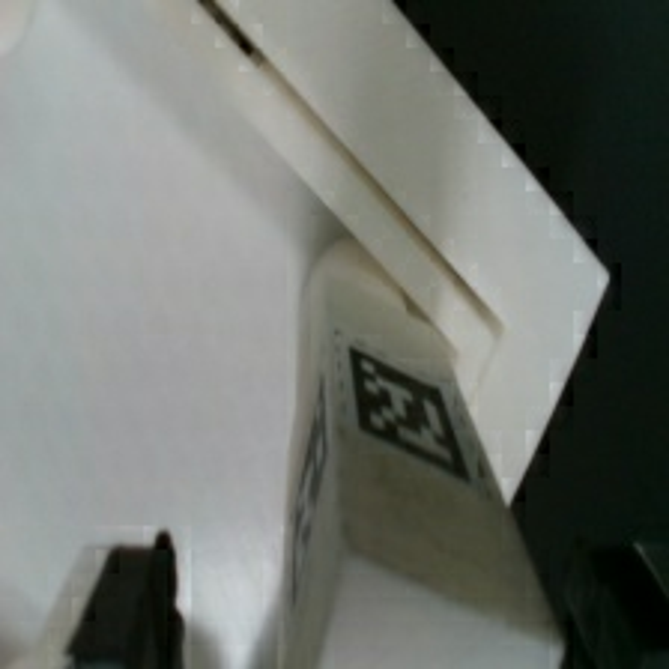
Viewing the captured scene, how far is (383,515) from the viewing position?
0.062 meters

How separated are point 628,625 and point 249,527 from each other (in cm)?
11.4

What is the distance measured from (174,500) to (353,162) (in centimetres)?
8.9

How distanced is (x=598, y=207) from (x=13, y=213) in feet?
0.564

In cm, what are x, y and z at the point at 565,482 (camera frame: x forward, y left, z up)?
(16.4, -7.8, -3.0)

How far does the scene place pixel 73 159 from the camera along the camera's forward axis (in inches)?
5.18

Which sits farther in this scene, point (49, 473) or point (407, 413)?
point (49, 473)

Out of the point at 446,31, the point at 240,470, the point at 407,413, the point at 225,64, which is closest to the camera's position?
the point at 407,413

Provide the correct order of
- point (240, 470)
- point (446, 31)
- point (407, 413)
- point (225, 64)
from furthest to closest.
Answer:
1. point (240, 470)
2. point (446, 31)
3. point (225, 64)
4. point (407, 413)

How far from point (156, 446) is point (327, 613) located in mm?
110

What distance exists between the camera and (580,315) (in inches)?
4.82

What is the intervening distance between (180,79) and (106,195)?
29 millimetres

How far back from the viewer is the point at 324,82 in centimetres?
10.6

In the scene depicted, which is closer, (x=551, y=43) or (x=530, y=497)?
(x=551, y=43)

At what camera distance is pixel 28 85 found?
127mm

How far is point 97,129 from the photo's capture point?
130 millimetres

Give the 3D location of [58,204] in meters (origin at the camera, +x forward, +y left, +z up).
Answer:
(0.134, 0.079, 0.020)

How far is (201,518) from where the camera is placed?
0.156 metres

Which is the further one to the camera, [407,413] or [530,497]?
[530,497]

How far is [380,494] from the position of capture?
6.5cm

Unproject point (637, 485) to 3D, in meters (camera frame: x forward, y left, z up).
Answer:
(0.166, -0.105, -0.031)

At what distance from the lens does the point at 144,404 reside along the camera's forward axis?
14.7cm

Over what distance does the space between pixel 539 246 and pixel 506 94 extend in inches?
1.29
